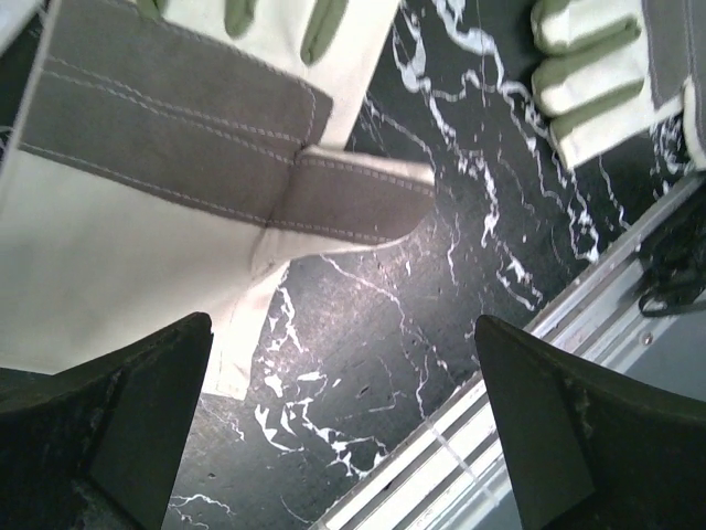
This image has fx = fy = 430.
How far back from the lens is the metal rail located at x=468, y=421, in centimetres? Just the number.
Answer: 28.8
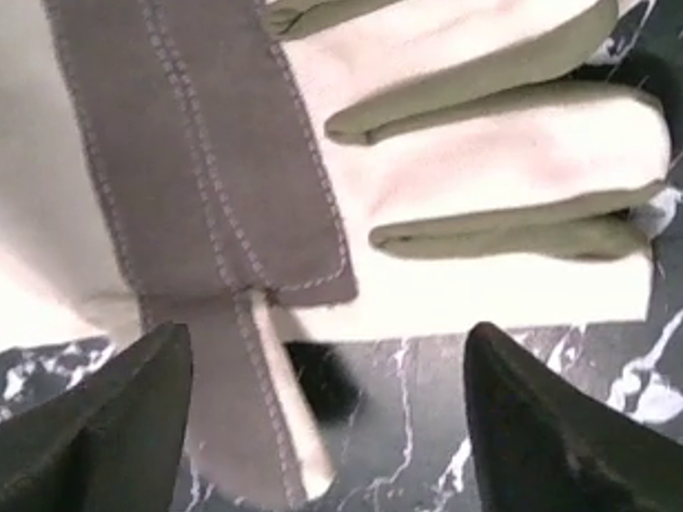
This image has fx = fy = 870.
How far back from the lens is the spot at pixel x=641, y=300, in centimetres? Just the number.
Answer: 24.6
